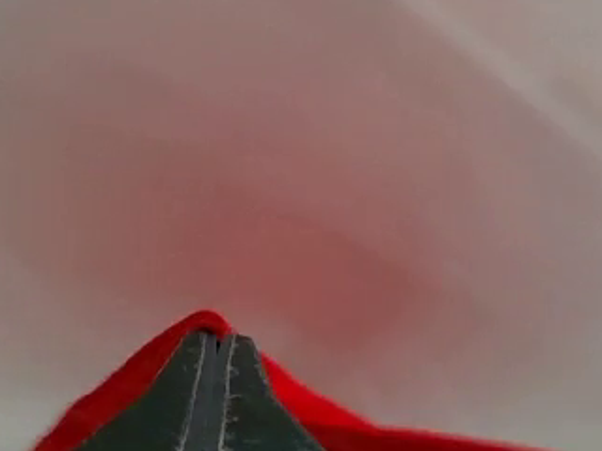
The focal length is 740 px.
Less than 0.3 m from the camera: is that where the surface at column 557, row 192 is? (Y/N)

N

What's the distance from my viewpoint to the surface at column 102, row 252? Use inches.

Somewhere near 20.9 in.

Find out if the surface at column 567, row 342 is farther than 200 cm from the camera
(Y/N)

N

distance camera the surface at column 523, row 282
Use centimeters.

It's roughly 66.3 cm from the lens.

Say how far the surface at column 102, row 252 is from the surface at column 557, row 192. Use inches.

Roughly 13.9 in.

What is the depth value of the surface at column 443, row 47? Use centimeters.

Around 47.7 cm.

